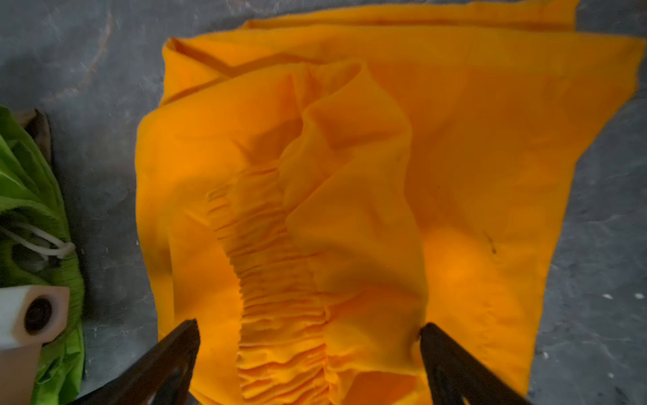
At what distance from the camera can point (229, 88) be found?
0.444 ft

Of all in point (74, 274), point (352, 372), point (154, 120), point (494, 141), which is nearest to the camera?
point (352, 372)

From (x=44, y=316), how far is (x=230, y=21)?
233 mm

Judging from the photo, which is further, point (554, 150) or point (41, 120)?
point (41, 120)

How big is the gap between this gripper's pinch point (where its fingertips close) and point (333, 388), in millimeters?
32

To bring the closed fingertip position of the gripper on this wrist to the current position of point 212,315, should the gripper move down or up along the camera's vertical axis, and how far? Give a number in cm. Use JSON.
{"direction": "down", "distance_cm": 1.9}

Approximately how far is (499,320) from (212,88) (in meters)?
0.21

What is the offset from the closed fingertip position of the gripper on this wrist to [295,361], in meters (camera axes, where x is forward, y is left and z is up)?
(0.006, 0.006, -0.016)

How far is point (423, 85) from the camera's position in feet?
0.42

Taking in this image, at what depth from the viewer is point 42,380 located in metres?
0.21

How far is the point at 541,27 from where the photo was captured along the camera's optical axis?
0.385 ft

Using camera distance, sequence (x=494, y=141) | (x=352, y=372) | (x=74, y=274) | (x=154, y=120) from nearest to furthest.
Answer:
(x=352, y=372), (x=494, y=141), (x=154, y=120), (x=74, y=274)

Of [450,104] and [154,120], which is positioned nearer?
[450,104]

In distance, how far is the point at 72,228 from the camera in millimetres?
231

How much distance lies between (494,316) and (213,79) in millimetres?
220

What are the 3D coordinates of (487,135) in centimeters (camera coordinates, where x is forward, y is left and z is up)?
(12.6, -9.8, 3.5)

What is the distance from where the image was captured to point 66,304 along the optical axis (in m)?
0.16

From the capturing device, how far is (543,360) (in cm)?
13.6

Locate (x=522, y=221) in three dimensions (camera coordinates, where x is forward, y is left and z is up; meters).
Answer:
(0.128, -0.120, -0.010)

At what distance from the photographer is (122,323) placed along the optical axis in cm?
21.8

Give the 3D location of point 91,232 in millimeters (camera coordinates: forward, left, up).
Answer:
(225, 217, -27)

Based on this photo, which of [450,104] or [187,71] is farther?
[187,71]

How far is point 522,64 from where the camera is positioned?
0.12 m

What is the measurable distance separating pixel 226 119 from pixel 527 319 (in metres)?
0.21

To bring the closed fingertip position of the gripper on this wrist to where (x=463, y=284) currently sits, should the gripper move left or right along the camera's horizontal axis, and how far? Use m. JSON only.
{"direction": "right", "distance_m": 0.092}

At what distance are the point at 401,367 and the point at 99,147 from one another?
0.29 metres

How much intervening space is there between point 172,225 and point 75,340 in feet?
0.68
